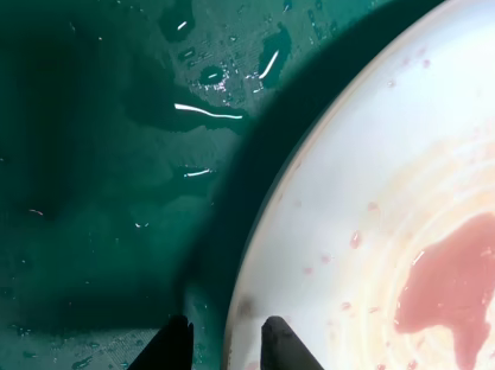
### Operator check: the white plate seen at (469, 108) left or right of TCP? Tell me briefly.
Right for the white plate seen at (469, 108).

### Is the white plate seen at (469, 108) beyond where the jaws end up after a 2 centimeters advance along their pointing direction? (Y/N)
Y

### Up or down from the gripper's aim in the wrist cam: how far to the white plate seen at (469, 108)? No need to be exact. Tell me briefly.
5 centimeters up in the tool frame.

